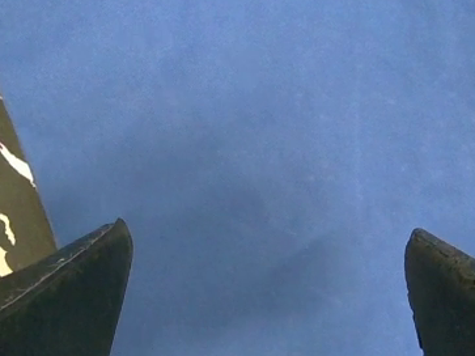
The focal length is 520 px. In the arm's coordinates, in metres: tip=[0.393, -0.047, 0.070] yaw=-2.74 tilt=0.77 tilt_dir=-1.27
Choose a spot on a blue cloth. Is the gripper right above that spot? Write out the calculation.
Blue cloth: pixel (284, 63)
Spot straight below the gripper: (253, 209)
Error right in the image ≈ 0.012 m
Error up in the image ≈ 0.056 m
Image right, in the arm's axes = (cos(yaw), sin(yaw)) = (cos(-2.74), sin(-2.74)) = (-0.920, -0.391)
Image up, in the arm's axes = (-sin(yaw), cos(yaw)) = (0.391, -0.920)
Move = error right × image right + error up × image up = 0.012 × (-0.920, -0.391) + 0.056 × (0.391, -0.920) = (0.011, -0.056) m
Target = tip + move = (0.393, -0.047) + (0.011, -0.056) = (0.404, -0.103) m
Distance to move = √(0.011² + (-0.056)²) = 0.057 m
Lined up (within 0.02 m)? 0.057 ≥ 0.02, so no
